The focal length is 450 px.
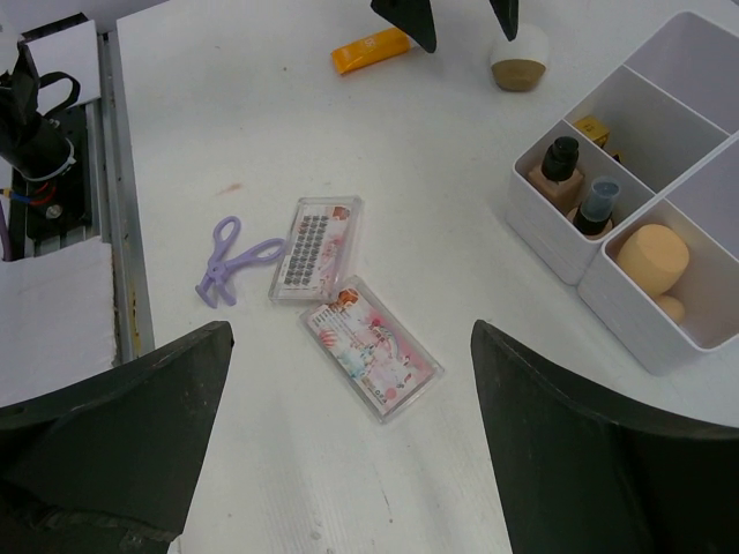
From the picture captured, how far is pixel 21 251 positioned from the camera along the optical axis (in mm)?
495

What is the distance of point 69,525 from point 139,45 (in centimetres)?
73.3

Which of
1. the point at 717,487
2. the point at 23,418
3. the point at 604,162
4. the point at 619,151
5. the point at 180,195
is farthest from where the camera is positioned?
the point at 180,195

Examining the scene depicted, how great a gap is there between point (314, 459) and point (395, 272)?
0.561 ft

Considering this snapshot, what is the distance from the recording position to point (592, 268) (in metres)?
0.330

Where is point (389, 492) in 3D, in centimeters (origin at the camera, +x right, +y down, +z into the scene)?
(1.4, 15.2, 32.8)

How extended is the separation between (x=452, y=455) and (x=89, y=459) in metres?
0.296

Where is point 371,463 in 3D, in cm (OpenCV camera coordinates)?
(0.1, 13.5, 33.9)

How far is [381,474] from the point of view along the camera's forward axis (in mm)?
334

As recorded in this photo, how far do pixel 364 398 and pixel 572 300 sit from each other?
0.189 meters

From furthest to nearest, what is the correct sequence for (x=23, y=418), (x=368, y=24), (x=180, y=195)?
(x=368, y=24) > (x=180, y=195) > (x=23, y=418)

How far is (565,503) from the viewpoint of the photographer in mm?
81

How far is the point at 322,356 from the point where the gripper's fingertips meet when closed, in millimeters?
241

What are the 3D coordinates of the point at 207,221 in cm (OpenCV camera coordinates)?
(-16.9, -6.5, 47.0)

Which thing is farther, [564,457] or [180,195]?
[180,195]

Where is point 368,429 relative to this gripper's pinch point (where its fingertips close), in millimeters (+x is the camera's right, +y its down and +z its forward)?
(6, 97, 201)

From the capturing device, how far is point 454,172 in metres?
0.450

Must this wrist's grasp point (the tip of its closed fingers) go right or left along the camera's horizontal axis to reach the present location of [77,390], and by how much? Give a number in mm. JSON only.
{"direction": "left", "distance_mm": 52}

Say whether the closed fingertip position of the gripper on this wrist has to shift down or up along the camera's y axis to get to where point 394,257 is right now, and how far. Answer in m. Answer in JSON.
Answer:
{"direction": "up", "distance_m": 0.040}

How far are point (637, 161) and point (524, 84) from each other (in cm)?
16.6

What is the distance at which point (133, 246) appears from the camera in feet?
1.558

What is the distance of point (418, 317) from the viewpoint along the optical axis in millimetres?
386

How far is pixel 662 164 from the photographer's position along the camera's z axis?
0.342m

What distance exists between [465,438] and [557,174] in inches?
8.18

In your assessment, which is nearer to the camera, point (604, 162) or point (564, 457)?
point (564, 457)

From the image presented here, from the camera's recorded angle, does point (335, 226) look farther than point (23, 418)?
Yes

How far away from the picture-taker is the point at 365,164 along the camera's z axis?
1.549ft
